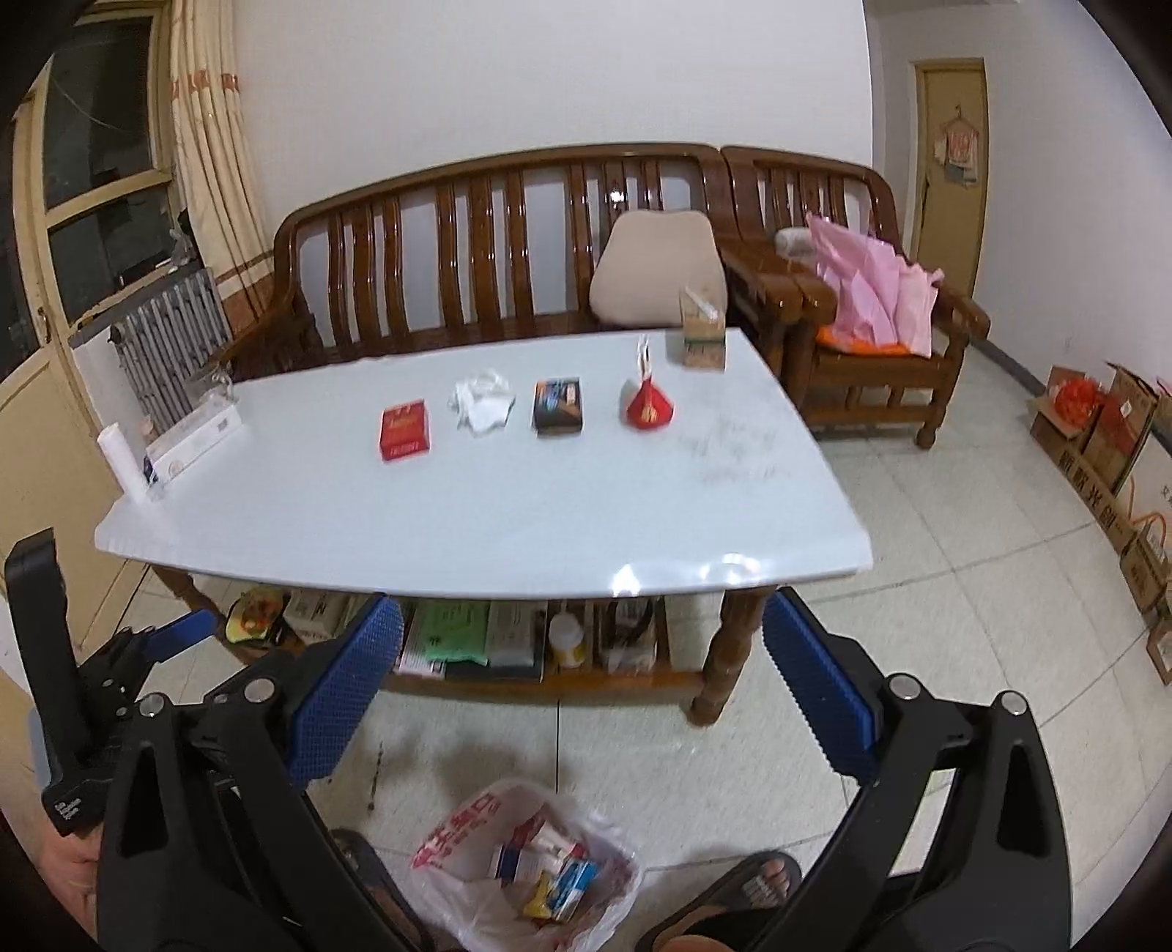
### In an upside-down mirrored copy of this picture, flipped only top to bottom, which half holds the red box at pixel (405, 430): left or right?
A. right
B. left
B.

### If you were moving the red box at pixel (405, 430) instead, would you move it left or right, as the camera sees it, to put it dead centre?
A. left
B. right
B.

